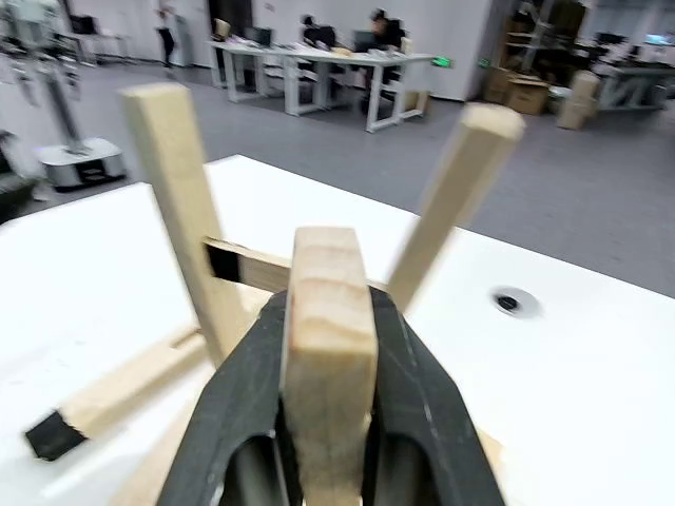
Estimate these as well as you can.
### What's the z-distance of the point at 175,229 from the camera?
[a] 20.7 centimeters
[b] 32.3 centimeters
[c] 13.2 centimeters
a

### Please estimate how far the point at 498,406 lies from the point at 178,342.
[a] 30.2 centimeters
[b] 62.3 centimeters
a

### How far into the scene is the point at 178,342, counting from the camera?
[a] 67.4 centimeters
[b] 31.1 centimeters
b

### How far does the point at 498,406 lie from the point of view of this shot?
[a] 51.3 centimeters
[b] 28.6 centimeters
b

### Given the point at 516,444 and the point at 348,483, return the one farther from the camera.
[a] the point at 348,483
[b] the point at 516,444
b

